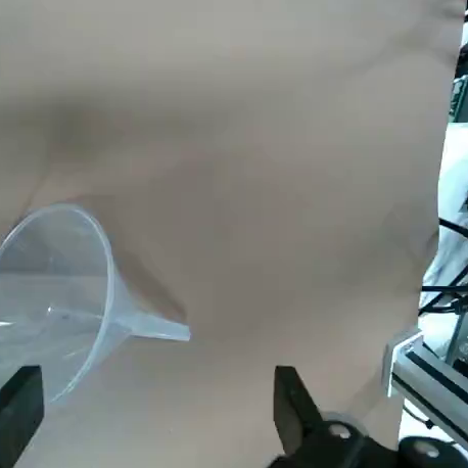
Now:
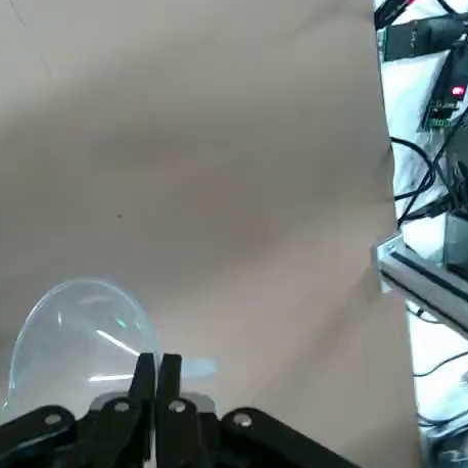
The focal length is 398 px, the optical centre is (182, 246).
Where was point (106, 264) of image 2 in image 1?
hidden
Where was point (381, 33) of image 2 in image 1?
[458, 83]
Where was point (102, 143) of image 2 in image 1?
[51, 202]
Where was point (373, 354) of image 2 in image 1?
hidden
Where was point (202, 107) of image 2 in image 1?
[221, 159]
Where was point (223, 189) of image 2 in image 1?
[229, 277]
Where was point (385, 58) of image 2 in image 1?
[456, 119]
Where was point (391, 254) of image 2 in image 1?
[407, 355]
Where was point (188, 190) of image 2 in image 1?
[180, 279]
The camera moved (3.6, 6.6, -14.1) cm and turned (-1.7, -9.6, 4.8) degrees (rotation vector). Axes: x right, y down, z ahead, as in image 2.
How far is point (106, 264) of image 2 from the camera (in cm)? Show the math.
Same point in image 1: hidden, so can't triangulate
Depth ≈ 39.7 cm
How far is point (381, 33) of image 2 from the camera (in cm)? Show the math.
Same point in image 1: (458, 83)
Lens distortion: small
Corrected for the turn = (458, 83) rotated by (1.7, 9.6, -4.8) degrees = (558, 14)
Disparity in x = 558 − 381 = 177 px
Pixels from centre = 558 − 182 = 376 px
Depth = (focal length × move right − pixels from centre × move ahead) ÷ disparity = (398 × 3.6 − 376 × (-14.1)) ÷ 177 = (1432.8 − (-5301.6)) ÷ 177 = 6734.4 ÷ 177 = 38.0 cm
